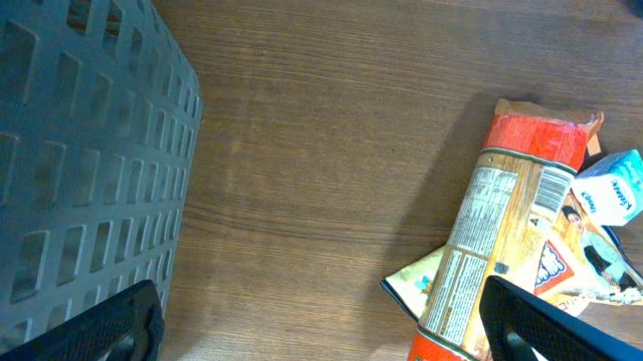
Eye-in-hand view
Q: how far sideways is the grey slotted basket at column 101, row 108 from the tool tip
Report lengths in millimetres. Use signs: + is left.
A: 121
Q: How far forward is the grey slotted basket, measured from the fingertips along where the gripper points? Report lengths in millimetres.
A: 106
